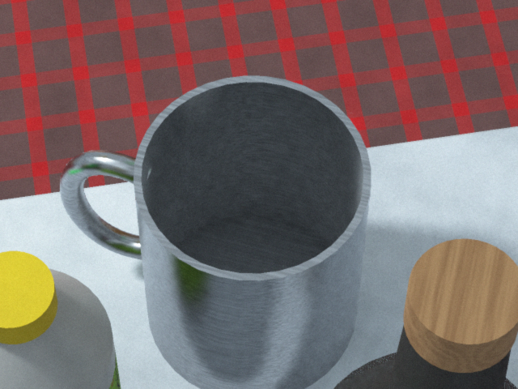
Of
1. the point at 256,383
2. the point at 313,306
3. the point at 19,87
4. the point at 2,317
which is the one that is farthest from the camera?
the point at 19,87

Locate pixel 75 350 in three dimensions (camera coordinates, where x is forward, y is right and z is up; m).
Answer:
(0.664, -0.066, -0.056)

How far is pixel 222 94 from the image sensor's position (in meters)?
0.73

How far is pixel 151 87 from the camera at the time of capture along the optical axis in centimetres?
189.0

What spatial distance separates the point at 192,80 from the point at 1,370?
4.108 ft

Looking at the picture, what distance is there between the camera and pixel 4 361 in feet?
2.14

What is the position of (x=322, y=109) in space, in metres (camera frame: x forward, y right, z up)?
(0.729, 0.025, 0.033)

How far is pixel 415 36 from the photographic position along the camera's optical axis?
1923 millimetres

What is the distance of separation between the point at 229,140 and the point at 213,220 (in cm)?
6.4

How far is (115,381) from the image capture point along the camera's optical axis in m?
0.70

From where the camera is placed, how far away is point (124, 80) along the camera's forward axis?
1894mm

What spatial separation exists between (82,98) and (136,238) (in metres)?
1.11

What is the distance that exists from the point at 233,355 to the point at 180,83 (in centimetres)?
116.5

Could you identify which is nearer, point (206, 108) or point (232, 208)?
point (206, 108)

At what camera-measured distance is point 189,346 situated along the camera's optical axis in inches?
29.64

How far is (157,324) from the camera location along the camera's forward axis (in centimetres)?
77.0

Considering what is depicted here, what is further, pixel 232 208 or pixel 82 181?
pixel 232 208

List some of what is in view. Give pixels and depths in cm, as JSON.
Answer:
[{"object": "mug", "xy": [242, 213], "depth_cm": 82.0}]
